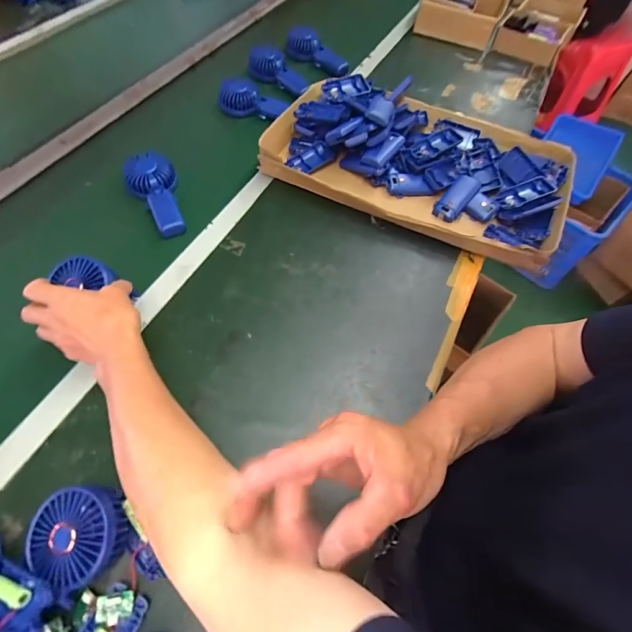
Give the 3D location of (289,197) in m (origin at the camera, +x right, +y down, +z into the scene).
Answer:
(-0.047, -0.213, 0.667)

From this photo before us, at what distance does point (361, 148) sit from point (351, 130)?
0.124 ft

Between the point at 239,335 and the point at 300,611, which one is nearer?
the point at 300,611

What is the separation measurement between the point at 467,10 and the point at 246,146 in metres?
0.764

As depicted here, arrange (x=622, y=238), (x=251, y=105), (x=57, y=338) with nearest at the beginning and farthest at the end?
(x=57, y=338) → (x=251, y=105) → (x=622, y=238)

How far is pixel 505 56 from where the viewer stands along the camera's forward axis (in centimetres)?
103.2

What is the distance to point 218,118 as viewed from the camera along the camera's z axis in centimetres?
81.7

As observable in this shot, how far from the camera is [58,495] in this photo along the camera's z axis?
0.371 meters

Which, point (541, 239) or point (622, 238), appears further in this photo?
point (622, 238)

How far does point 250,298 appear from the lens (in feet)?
1.809

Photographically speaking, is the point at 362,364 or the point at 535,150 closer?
the point at 362,364

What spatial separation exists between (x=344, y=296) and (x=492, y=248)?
242 millimetres

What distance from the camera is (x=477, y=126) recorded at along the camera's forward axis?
753 mm

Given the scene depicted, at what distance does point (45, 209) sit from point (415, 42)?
1.025 meters

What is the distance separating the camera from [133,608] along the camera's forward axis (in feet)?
1.171

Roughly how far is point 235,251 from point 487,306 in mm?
934

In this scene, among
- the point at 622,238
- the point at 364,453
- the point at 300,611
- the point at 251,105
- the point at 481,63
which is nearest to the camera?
the point at 300,611

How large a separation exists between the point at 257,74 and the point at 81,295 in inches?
29.26

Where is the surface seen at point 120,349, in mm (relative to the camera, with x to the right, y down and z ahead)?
(-191, 33, 363)

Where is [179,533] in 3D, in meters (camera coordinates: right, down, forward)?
(-0.088, 0.140, 0.239)

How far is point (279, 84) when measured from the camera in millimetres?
881

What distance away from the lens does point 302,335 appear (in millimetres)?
532

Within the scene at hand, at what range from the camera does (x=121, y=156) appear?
72.8cm
